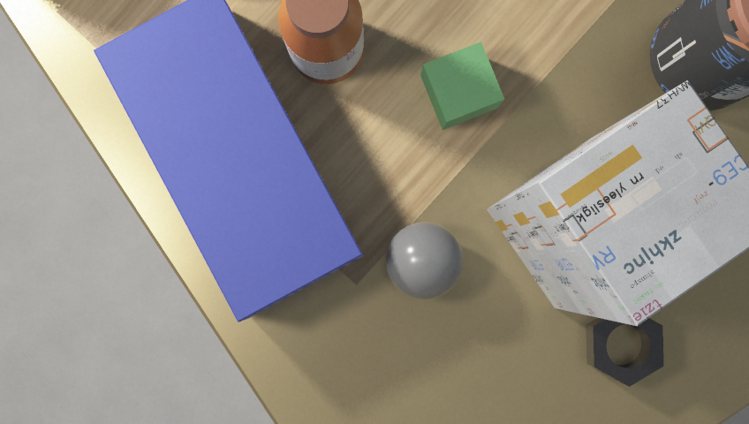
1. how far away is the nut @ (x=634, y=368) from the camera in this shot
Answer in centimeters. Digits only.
59.3
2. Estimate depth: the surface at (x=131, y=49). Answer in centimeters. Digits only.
56.3
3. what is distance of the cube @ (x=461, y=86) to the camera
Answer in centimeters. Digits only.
58.7
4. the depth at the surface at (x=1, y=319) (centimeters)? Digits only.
133.7
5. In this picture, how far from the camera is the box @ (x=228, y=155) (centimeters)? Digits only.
56.0
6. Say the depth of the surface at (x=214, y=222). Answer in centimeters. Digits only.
55.8
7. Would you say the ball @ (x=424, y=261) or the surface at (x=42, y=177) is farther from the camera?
surface at (x=42, y=177)
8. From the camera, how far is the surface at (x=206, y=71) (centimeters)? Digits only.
56.3
